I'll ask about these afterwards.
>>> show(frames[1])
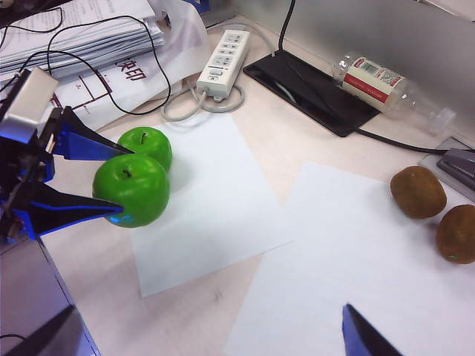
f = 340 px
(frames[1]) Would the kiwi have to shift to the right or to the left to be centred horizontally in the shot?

Left.

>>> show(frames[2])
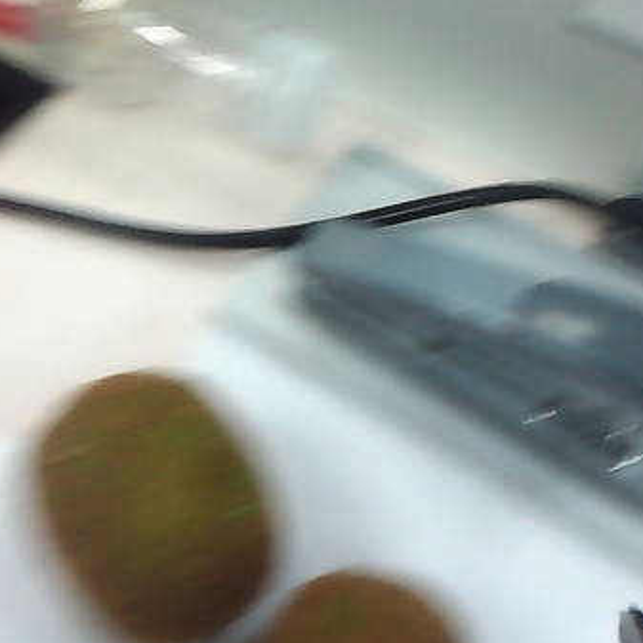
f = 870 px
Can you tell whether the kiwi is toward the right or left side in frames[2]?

Left.

